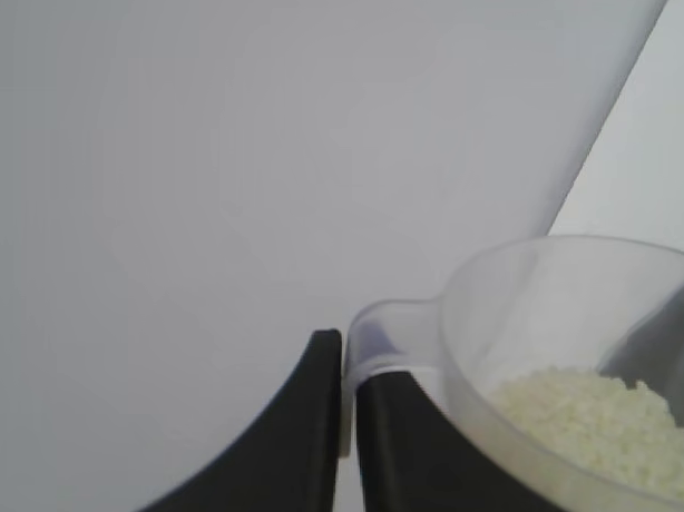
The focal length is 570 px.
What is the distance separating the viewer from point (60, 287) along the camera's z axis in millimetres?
388

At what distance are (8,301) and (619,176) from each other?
1.629 ft

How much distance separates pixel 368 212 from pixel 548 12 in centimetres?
24.4

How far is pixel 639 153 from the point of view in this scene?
0.51 m

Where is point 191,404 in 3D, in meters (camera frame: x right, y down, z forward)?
(-0.108, 0.107, 0.420)

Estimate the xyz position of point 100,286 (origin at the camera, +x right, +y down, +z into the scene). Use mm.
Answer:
(-164, 21, 395)

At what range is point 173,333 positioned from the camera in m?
0.41

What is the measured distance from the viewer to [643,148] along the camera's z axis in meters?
0.51

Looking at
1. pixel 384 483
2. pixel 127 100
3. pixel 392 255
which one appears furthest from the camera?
pixel 392 255

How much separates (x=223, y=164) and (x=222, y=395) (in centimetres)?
16.8

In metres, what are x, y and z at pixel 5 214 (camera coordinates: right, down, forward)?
(-0.214, -0.027, 0.371)

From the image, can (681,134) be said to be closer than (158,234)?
No

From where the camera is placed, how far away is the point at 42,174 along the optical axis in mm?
372

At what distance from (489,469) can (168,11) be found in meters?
0.39

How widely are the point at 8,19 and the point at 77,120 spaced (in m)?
0.07

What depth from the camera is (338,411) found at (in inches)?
3.78

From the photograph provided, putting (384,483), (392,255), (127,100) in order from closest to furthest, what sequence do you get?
(384,483) < (127,100) < (392,255)

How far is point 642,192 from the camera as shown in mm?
504

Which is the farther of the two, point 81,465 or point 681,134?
point 681,134

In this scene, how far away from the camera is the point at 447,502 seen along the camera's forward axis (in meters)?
0.06

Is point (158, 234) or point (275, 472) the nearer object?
point (275, 472)

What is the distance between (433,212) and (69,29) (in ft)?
0.96

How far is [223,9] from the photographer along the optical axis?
1.292 feet
